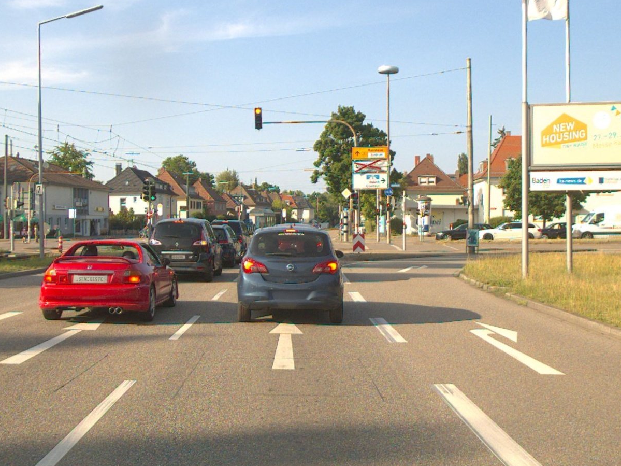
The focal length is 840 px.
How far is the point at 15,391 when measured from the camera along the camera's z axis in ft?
24.7

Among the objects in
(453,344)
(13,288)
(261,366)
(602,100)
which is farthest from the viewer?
(602,100)

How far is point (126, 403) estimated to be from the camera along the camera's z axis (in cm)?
705

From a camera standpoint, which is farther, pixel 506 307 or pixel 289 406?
pixel 506 307

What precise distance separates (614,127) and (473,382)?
48.1 feet

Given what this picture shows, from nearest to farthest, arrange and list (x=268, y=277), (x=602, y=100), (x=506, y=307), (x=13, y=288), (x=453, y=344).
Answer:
1. (x=453, y=344)
2. (x=268, y=277)
3. (x=506, y=307)
4. (x=13, y=288)
5. (x=602, y=100)

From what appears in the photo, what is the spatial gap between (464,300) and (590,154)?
6.19m

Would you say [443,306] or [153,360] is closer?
[153,360]

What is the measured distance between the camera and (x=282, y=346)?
34.7 ft

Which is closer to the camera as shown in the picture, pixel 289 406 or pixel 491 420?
pixel 491 420

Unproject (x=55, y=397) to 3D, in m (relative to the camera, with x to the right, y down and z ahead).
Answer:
(-2.23, 1.37, 7.27)

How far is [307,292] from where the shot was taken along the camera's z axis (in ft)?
42.4

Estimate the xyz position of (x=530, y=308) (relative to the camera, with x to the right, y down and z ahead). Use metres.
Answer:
(4.24, 1.38, 16.24)

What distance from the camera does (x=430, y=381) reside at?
839 centimetres

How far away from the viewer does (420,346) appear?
35.4 ft

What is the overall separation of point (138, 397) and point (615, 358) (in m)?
5.85

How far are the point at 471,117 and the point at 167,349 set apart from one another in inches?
1445

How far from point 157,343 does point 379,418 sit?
14.7 feet

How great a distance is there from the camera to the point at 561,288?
17983 millimetres

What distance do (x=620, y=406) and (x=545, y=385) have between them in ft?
3.35

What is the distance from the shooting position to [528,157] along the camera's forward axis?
854 inches

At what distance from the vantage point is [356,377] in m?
8.51

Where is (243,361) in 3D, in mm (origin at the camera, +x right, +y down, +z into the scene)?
(-765, 1379, 9452)
